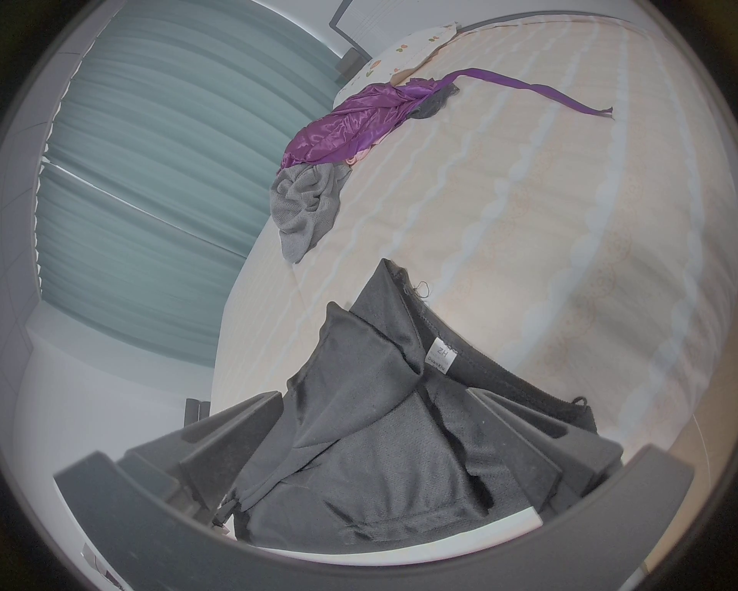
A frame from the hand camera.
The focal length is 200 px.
pixel [351, 379] observed depth: 16.7 cm
pixel [373, 338] distance from lens: 16.8 cm
real distance pixel [421, 157] to pixel [481, 315]: 22.0 cm
how much farther pixel [421, 157] is than pixel [481, 315]: 10.3 cm
range to pixel [519, 318]: 10.4 cm
